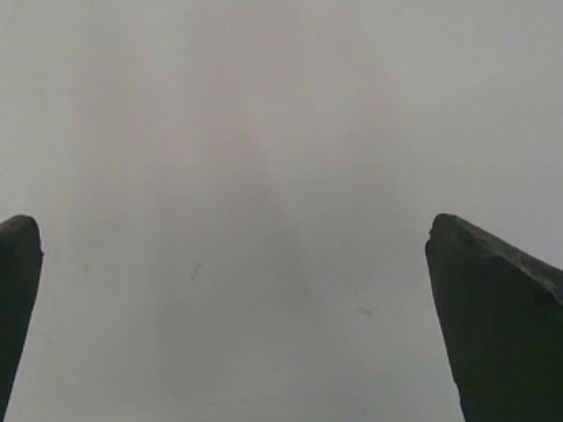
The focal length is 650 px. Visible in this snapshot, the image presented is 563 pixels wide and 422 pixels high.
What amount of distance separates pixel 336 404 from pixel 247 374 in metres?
0.04

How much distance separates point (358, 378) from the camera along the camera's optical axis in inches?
9.95

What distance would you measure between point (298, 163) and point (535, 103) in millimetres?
124

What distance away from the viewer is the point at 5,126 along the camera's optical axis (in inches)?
12.42

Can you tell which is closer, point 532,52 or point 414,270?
point 414,270

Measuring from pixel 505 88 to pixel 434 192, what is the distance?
0.255 ft

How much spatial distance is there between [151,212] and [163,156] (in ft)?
0.10

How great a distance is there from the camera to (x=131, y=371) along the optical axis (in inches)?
9.93

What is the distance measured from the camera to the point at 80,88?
0.33 meters

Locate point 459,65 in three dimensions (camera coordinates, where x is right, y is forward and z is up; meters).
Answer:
(0.093, 0.339, 0.077)

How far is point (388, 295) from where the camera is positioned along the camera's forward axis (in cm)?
27.1

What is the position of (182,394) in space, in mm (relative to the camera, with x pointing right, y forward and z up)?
(-38, 248, -69)

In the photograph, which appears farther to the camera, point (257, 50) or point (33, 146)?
point (257, 50)

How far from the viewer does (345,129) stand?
0.32 m

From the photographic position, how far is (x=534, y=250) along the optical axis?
0.28m

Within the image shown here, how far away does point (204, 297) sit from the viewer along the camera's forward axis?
10.59 inches

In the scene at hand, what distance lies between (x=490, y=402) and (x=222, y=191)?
19.3 cm

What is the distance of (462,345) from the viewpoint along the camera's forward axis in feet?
0.44

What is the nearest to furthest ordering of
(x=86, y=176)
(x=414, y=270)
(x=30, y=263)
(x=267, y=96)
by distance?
(x=30, y=263) → (x=414, y=270) → (x=86, y=176) → (x=267, y=96)

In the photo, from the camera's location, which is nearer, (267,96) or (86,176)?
(86,176)

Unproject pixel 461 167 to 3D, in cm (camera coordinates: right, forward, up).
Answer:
(8.3, 30.4, 2.0)

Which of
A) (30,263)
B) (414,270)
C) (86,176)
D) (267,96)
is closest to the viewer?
(30,263)

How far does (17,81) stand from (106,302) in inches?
5.61
